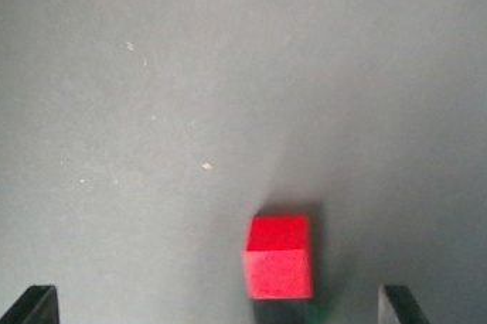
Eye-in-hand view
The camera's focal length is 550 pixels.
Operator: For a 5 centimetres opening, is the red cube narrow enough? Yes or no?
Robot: yes
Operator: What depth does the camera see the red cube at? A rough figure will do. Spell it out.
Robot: thirty centimetres
